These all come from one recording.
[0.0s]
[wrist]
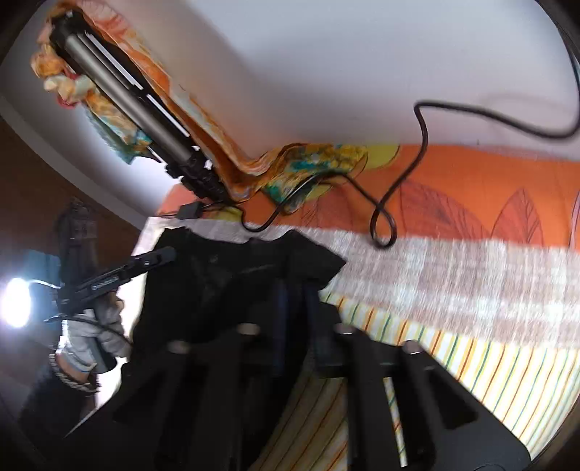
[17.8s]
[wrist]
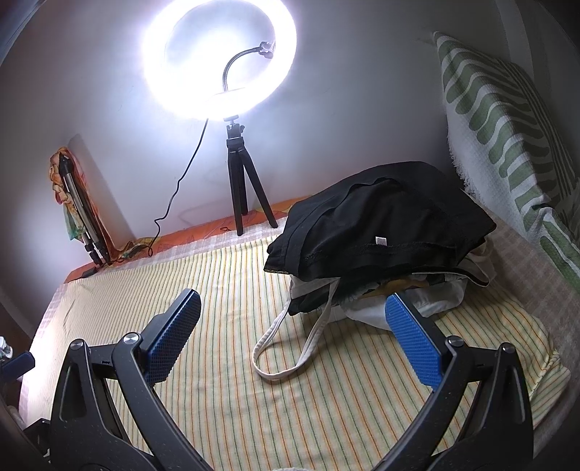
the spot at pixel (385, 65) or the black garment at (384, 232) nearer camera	The black garment at (384, 232).
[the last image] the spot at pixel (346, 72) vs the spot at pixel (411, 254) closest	The spot at pixel (411, 254).
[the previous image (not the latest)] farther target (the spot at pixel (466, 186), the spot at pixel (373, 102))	The spot at pixel (373, 102).
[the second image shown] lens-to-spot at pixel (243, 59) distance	286 mm.
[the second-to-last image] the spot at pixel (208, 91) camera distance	152 mm.
